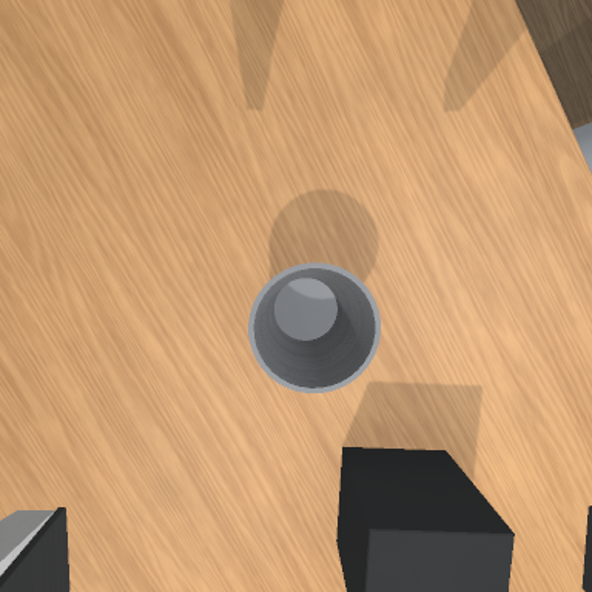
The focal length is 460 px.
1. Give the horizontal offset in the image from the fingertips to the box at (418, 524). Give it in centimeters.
right: 6.5 centimeters
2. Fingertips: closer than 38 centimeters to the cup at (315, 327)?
yes
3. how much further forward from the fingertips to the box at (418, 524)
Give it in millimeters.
about 147 millimeters
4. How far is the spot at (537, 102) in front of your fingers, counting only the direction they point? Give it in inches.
about 9.4 inches
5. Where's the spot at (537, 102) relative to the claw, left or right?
right
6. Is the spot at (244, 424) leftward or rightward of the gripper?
left
